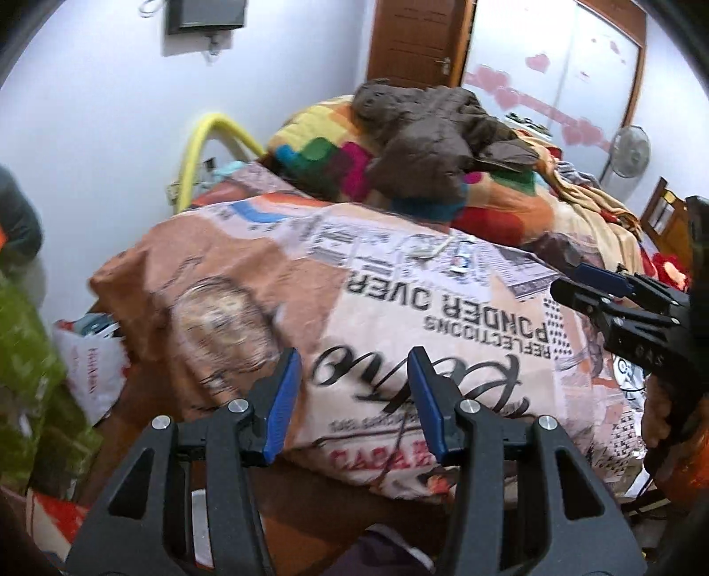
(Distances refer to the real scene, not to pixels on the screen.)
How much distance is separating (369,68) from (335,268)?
110.70 inches

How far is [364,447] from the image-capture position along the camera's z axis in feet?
0.930

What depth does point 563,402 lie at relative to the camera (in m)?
0.267

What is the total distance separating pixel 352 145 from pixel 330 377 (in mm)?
609

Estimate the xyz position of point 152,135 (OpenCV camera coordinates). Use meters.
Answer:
(-0.794, -0.587, 0.717)

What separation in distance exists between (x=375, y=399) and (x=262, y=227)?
1.055 ft

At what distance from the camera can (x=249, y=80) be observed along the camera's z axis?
3.462ft

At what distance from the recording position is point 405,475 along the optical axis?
0.279 m

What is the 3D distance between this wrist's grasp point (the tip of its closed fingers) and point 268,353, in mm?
212

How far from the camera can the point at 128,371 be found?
64.3cm

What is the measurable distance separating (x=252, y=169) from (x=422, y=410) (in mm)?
713

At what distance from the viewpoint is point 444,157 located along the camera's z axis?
0.441 metres

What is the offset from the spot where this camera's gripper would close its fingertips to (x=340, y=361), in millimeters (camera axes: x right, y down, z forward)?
(-17, 53, 177)

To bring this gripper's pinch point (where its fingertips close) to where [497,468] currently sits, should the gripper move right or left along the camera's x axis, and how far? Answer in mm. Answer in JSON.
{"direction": "right", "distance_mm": 36}

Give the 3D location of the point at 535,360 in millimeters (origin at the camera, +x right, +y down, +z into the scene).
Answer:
(256, 105, 315)

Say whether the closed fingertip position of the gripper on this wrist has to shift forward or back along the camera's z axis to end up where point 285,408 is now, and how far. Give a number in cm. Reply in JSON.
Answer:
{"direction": "back", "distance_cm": 4.2}

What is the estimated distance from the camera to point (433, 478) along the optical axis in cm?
27.8

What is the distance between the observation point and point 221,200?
1.692ft

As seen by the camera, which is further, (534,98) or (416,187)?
(534,98)

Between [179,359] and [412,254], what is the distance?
0.375 meters

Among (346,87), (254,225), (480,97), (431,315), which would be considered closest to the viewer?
(431,315)

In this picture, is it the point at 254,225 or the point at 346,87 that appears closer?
the point at 254,225

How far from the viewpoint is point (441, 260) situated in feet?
1.422

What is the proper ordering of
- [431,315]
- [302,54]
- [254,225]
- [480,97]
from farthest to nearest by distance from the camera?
[480,97]
[302,54]
[254,225]
[431,315]

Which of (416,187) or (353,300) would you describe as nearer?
(353,300)

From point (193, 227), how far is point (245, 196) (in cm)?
23.0

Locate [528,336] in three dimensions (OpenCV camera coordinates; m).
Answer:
(0.258, 0.076, 0.342)
